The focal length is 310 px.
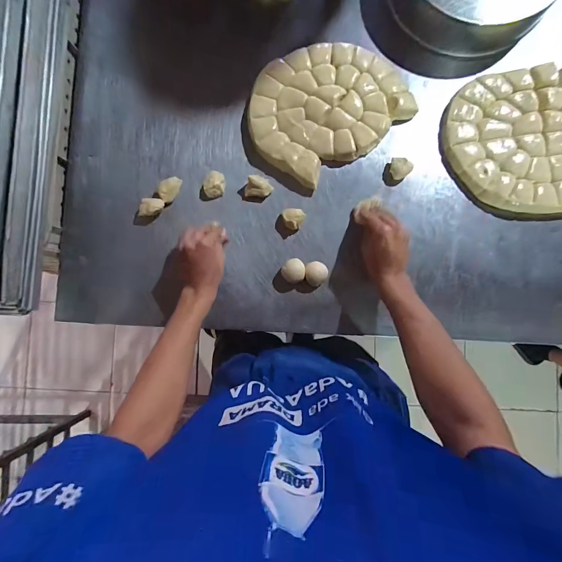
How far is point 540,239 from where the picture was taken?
582 mm

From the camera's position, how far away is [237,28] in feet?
2.039

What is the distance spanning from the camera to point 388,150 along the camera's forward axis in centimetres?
58.3

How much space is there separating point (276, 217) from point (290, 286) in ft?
0.443

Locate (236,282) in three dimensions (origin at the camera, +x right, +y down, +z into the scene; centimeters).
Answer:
(-8.2, 0.3, 56.5)

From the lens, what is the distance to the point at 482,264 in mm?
563

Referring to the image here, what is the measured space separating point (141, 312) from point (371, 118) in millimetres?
546

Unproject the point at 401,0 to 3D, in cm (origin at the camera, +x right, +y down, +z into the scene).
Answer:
(22.9, -53.3, 58.0)

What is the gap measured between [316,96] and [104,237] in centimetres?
47.9

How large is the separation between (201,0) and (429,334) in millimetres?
767

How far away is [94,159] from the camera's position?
1.927 ft

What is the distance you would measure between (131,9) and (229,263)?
549mm

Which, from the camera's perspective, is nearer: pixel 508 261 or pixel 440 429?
pixel 440 429

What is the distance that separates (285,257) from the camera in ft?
1.894

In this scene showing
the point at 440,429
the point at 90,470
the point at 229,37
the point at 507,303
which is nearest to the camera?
the point at 90,470

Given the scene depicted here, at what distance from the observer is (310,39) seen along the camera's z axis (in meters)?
0.622

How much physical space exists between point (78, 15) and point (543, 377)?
207.2 cm

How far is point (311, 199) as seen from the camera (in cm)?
58.2

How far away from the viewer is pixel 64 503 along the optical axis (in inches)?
10.20

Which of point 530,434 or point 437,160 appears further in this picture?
point 530,434

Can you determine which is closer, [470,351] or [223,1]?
[223,1]

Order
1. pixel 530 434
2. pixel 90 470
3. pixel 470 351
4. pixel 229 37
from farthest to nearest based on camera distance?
pixel 470 351, pixel 530 434, pixel 229 37, pixel 90 470

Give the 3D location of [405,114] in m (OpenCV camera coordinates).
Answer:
(0.234, -0.312, 0.573)
